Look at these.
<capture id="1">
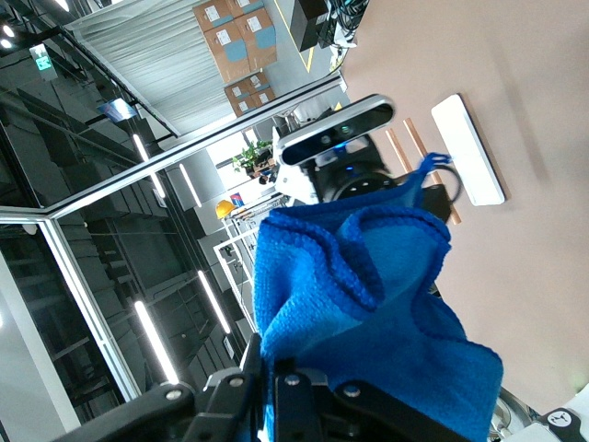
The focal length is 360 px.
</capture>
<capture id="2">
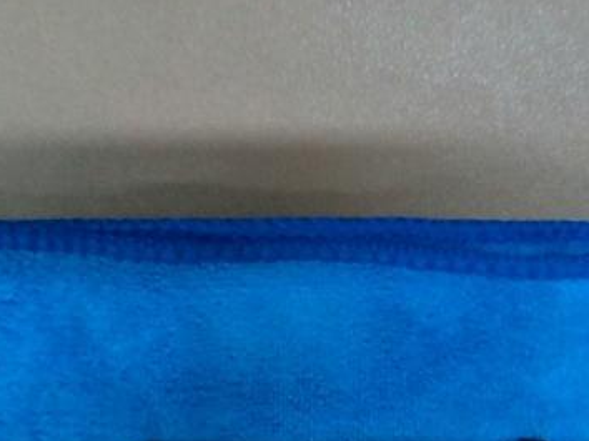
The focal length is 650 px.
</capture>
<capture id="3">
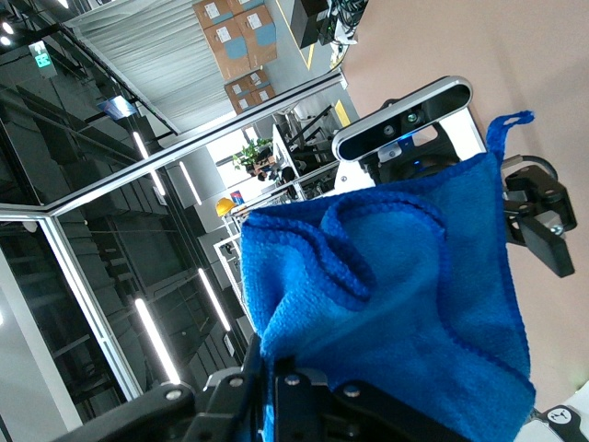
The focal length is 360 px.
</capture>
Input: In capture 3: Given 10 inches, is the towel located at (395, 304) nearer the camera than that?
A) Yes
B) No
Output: A) Yes
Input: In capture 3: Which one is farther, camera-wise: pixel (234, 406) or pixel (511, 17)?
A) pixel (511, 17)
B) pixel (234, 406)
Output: A) pixel (511, 17)
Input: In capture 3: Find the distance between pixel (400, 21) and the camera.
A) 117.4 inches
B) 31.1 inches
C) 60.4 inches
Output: B) 31.1 inches
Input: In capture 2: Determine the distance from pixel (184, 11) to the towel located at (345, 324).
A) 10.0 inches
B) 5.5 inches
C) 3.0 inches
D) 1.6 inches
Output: C) 3.0 inches
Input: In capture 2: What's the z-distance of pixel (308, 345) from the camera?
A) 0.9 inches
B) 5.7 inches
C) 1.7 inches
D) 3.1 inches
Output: B) 5.7 inches
